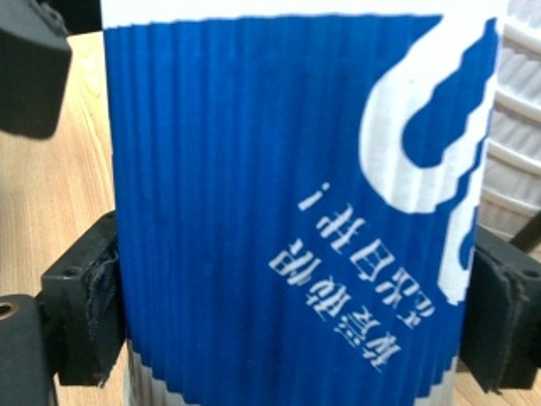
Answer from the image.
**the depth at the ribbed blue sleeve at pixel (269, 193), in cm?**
4.7

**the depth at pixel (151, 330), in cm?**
6.1

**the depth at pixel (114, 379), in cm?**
16.8

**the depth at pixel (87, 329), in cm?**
6.4

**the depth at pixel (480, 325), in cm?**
7.5

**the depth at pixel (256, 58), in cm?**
4.2

